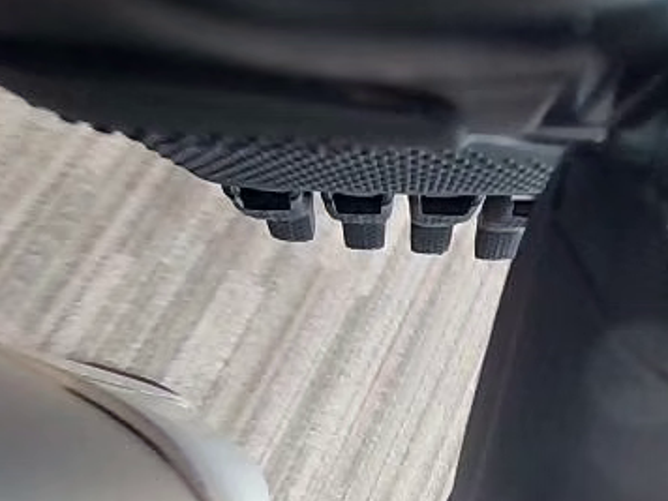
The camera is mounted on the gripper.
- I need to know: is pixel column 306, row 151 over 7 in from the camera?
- no
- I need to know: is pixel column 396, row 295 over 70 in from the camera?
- no
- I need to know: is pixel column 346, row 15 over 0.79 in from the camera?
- yes
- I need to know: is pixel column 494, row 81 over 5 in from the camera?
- no
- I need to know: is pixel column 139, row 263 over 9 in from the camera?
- yes
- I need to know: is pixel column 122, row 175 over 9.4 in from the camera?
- yes
